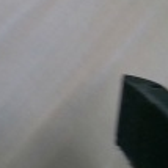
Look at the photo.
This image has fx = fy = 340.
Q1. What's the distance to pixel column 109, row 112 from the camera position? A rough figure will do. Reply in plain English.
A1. About 14 cm.

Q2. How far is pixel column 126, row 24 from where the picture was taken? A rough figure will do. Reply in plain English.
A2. About 15 cm.

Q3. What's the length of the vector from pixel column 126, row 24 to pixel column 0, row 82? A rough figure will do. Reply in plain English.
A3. approx 6 cm

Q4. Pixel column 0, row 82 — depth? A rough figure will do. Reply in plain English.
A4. That's 13 cm.

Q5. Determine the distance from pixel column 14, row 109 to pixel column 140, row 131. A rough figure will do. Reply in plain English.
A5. Around 5 cm.

